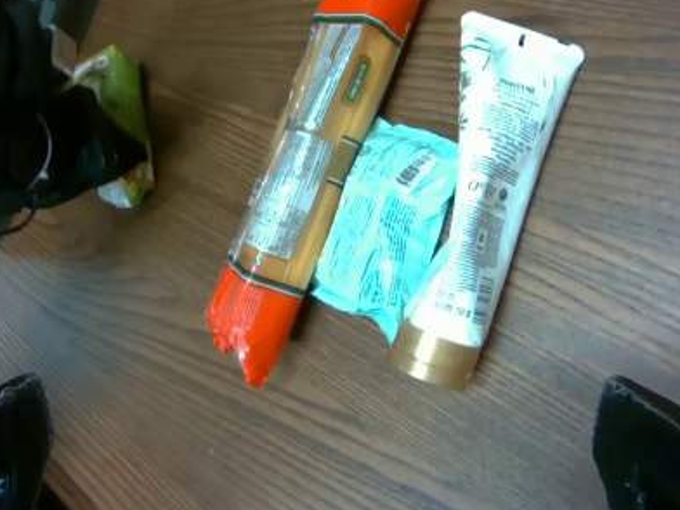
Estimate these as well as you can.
I need the length of the gold cap located at 431,358.
[A] 0.023 m [B] 0.045 m [C] 0.011 m
[B] 0.045 m

Can the hand, opened 0.013 m, get around the gold cap located at 431,358?
[A] No [B] Yes
[A] No

